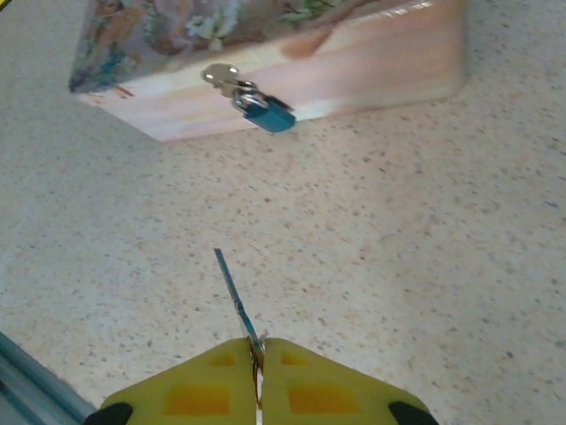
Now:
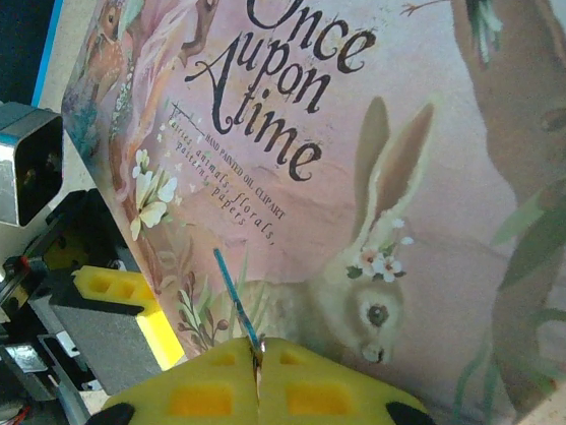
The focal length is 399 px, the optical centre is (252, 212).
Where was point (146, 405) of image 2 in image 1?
on the gripper
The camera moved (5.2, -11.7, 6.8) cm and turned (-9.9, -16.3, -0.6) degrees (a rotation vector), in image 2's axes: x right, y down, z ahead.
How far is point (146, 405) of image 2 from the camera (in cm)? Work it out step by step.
Match in image 1: it moves with the camera, so can't triangulate
Depth ≈ 6.4 cm
